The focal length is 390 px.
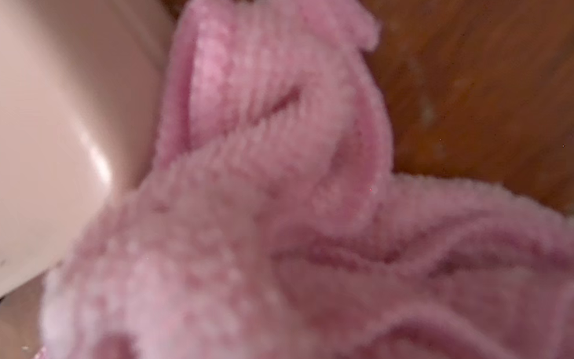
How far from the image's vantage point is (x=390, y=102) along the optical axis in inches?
2.79

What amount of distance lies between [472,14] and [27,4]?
6.4 centimetres

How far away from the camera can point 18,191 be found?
0.194 feet

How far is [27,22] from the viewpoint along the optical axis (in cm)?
4.6

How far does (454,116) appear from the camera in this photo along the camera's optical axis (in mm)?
70

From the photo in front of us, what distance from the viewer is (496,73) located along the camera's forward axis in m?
0.065

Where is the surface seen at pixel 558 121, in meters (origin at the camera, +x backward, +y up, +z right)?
(-0.068, 0.009, 0.042)

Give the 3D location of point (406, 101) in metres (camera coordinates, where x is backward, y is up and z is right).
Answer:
(-0.070, 0.013, 0.020)

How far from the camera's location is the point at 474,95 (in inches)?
2.66

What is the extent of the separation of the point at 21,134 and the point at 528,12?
0.076 m

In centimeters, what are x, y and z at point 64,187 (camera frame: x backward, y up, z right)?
(-5.7, -0.1, -3.5)

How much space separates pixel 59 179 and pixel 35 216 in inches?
0.41

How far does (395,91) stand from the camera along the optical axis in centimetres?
6.9

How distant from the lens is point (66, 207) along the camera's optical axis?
0.059 m

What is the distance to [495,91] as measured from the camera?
6.7 centimetres

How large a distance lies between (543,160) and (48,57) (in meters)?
0.079
